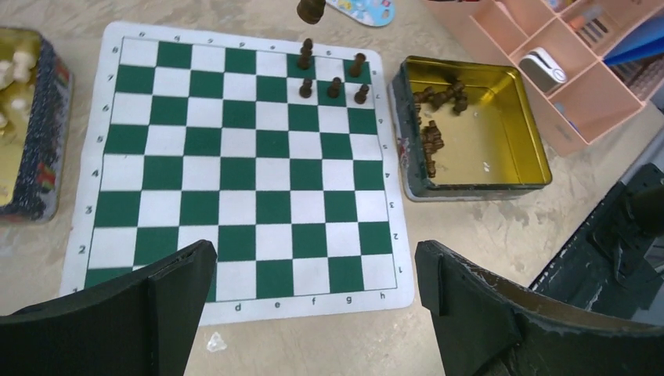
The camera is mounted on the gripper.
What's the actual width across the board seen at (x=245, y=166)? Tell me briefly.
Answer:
Probably around 13.2 inches.
